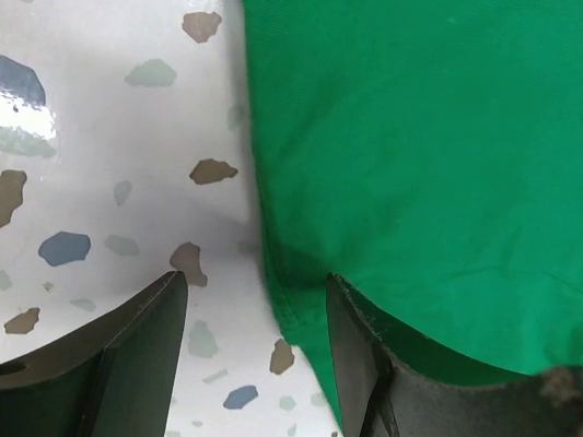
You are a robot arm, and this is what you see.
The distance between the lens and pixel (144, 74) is 121 mm.
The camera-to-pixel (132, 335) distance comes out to 91 mm.
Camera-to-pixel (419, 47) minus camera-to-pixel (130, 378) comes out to 51 mm.
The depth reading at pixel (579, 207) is 198 mm.
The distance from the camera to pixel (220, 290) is 160 mm.
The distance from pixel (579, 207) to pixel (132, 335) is 200 mm.
